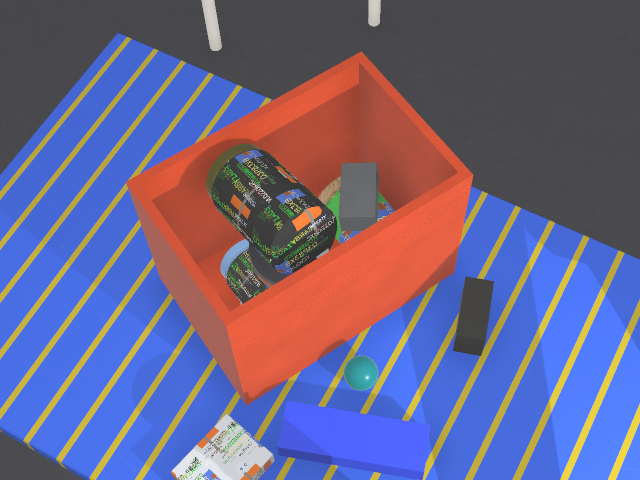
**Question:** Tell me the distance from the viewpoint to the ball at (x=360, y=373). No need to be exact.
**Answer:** Roughly 1135 mm.

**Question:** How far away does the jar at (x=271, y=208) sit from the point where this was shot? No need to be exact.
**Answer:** It's 1017 mm away.

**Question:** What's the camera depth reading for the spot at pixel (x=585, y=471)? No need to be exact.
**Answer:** The spot at pixel (x=585, y=471) sits about 1113 mm away.

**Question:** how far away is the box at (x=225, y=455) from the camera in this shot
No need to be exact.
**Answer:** I'd estimate 1106 mm.

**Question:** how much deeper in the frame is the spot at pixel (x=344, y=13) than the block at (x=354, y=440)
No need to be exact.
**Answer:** Close to 1319 mm.

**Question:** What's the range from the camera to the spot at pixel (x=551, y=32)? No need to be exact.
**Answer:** It's about 2379 mm away.

